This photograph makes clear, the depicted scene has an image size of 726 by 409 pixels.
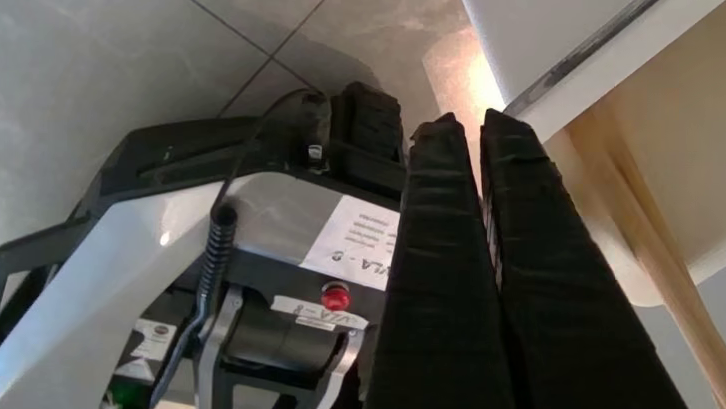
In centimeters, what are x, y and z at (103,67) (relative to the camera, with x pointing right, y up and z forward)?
(-28.2, 15.1, 73.0)

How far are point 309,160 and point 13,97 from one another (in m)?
0.40

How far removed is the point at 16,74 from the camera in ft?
2.42

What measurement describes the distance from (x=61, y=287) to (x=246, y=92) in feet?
0.91

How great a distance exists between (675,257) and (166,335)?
0.65 m

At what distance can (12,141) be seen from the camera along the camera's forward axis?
80.0 centimetres

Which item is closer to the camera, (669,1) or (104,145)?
(669,1)

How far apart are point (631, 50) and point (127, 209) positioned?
1.729ft

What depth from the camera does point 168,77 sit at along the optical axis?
2.420 feet

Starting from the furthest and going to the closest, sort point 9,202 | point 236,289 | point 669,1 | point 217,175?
point 9,202 > point 236,289 > point 217,175 > point 669,1

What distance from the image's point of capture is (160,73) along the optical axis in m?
0.73

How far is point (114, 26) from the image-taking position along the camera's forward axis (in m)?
0.69

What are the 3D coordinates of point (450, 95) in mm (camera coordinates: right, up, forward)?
(102, 128, 751)

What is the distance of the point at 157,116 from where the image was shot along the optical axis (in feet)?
2.54

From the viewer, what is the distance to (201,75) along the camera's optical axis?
0.73 m

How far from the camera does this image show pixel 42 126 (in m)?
0.79

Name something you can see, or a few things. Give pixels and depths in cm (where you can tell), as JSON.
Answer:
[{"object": "chopsticks", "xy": [652, 251], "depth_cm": 16.1}, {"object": "white utensil cup", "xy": [723, 130]}]

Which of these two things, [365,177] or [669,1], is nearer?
[669,1]
